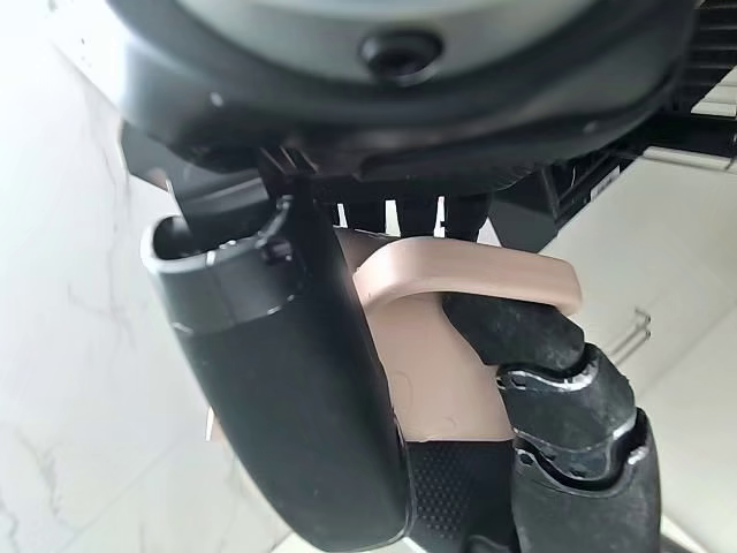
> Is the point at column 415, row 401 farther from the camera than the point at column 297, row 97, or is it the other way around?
Farther: the point at column 415, row 401
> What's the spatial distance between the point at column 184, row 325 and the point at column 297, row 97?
Around 0.043 m.
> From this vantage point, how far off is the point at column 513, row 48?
I'd say 0.047 m.
